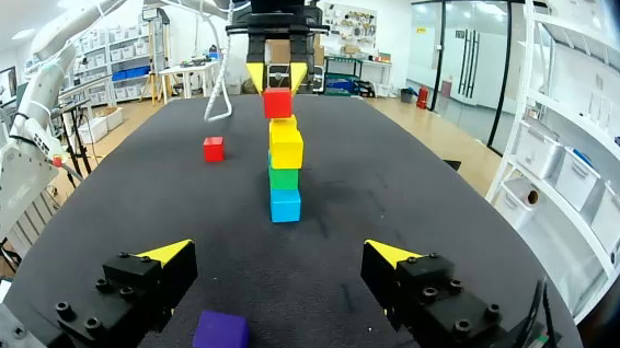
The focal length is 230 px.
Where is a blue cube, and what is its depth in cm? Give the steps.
Position in the image: (286, 203)
Opposite edges: (285, 189), (285, 221)
Span in pixels = 221 - 189 = 32 px
Actual span ≈ 3.5 cm
Distance = focal length × actual span / span in pixels = 230 × 3.5 / 32 = 25.2 cm
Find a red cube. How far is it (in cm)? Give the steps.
Position in the image: (276, 99)
Opposite edges: (264, 103), (291, 103)
Span in pixels = 291 - 264 = 27 px
Actual span ≈ 3.0 cm
Distance = focal length × actual span / span in pixels = 230 × 3.0 / 27 = 25.6 cm
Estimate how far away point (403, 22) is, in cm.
391.3
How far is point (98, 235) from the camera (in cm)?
19.6
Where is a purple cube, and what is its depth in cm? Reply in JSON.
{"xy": [220, 339], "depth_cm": 10.6}
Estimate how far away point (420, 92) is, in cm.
404.7
